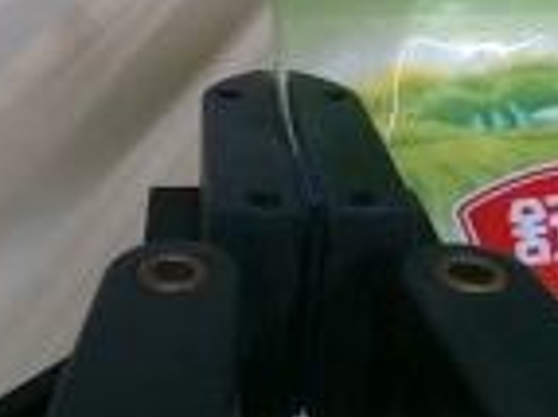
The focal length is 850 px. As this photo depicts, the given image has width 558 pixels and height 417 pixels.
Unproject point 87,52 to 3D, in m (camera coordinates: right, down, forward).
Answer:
(-0.040, -0.032, 0.172)

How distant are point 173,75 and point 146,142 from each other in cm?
1.6

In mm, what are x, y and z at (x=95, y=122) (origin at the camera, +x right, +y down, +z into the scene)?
(-37, -17, 168)

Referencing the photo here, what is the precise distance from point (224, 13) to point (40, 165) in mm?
52

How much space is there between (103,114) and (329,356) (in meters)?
0.096

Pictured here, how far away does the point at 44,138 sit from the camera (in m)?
0.165

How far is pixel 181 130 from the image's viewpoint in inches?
6.73

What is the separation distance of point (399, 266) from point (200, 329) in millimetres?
21

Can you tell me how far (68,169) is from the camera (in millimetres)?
164

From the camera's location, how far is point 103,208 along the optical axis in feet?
0.536

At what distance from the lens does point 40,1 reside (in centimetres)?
15.3

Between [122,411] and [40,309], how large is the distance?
10.1 cm

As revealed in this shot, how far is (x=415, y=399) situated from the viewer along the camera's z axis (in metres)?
0.081

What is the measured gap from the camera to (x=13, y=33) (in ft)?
0.513

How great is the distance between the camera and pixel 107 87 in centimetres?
17.0

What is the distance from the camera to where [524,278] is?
0.262 feet

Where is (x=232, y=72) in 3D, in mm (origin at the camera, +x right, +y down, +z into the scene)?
(-10, -29, 177)
